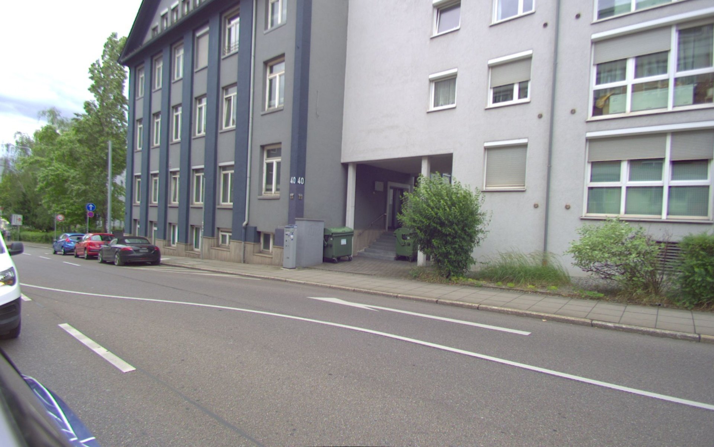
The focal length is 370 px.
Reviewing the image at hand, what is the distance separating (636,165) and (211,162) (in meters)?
17.8

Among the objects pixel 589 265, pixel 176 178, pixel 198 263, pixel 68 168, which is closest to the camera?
pixel 589 265

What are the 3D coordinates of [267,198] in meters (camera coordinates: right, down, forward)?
(-3.74, -1.03, 16.45)

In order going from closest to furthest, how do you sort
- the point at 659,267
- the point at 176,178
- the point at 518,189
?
the point at 659,267 → the point at 518,189 → the point at 176,178

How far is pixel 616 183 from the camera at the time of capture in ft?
33.9

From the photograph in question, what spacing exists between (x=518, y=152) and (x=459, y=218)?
3.61 meters

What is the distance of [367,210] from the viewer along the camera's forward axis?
18.6m

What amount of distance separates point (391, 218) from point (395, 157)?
633 cm

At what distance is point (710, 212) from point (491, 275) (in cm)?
534

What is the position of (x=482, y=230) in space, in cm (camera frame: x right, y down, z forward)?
(443, 26, 1260)

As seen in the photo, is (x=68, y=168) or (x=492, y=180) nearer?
(x=492, y=180)

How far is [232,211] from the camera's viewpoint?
18047 mm

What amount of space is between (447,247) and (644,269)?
14.5 ft

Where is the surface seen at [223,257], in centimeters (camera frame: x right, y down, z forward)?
(-638, 169, 1845)

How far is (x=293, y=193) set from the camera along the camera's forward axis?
1508 centimetres

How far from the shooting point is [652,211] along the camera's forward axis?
985 cm

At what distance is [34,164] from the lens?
40.3 meters

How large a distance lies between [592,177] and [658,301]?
430cm

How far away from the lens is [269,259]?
16.0 metres

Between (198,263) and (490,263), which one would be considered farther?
(198,263)

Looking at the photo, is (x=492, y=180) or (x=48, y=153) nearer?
(x=492, y=180)

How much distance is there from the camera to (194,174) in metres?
21.4

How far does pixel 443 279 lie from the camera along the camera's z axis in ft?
35.5
